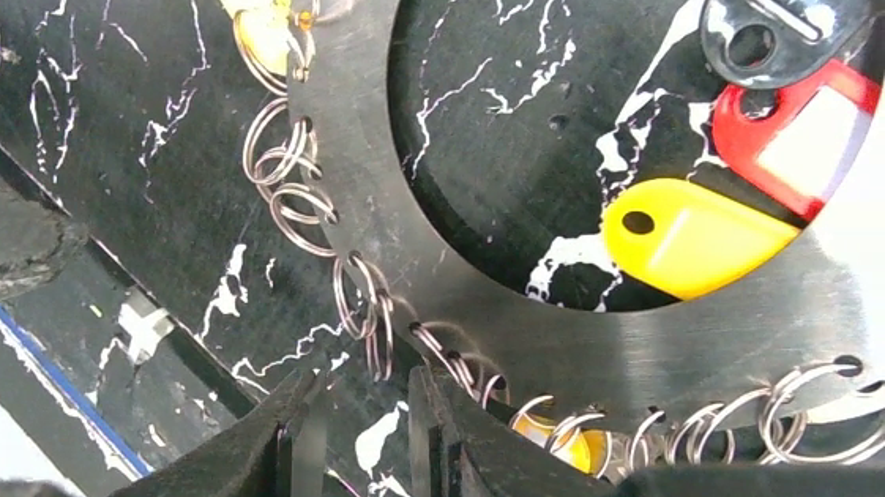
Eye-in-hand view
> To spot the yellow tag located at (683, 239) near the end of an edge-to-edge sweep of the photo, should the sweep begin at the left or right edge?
left
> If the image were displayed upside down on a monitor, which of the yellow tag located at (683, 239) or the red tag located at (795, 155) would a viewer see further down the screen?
the red tag
